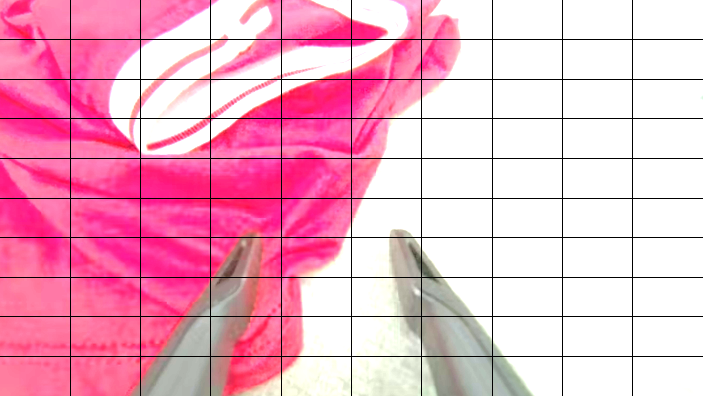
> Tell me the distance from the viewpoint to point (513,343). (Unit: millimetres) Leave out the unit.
99
